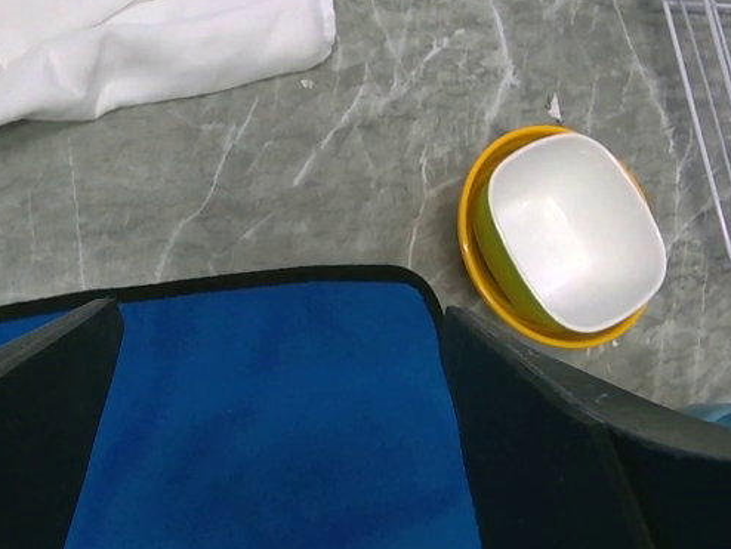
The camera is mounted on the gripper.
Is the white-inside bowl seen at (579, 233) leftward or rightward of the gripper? Right.
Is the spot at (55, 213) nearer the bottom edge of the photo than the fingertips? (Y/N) N.
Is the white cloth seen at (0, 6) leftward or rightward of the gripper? Left.
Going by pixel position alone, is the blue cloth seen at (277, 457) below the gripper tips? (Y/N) Y.
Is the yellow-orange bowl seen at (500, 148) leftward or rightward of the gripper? Right.
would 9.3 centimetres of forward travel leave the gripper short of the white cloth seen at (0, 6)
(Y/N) Y.
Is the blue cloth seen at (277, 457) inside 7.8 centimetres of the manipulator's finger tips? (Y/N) N.
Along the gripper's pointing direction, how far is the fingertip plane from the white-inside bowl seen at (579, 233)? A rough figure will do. 0.15 metres.
